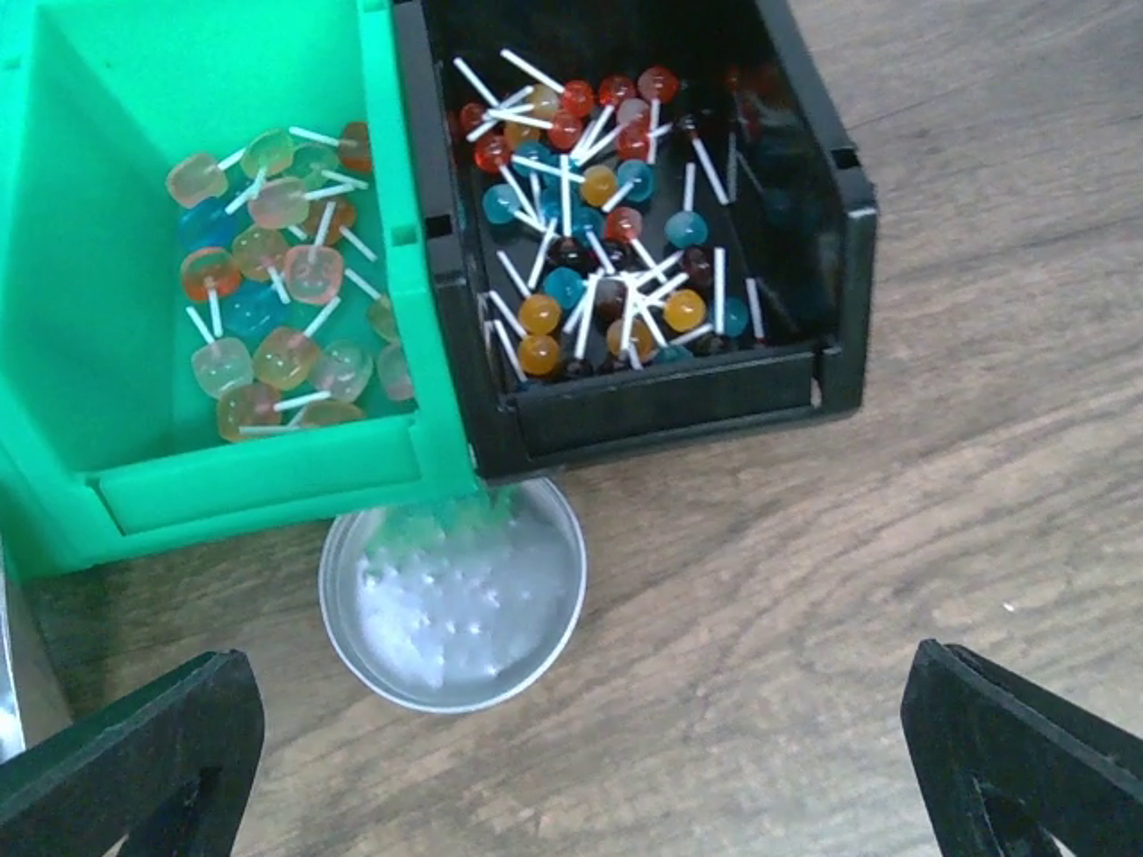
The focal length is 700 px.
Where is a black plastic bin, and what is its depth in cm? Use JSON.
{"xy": [799, 232], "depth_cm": 21.4}
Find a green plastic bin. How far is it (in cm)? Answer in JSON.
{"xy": [116, 88], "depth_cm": 25.4}
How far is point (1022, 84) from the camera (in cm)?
29.5
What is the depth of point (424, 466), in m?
0.205
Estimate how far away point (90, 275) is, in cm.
22.3
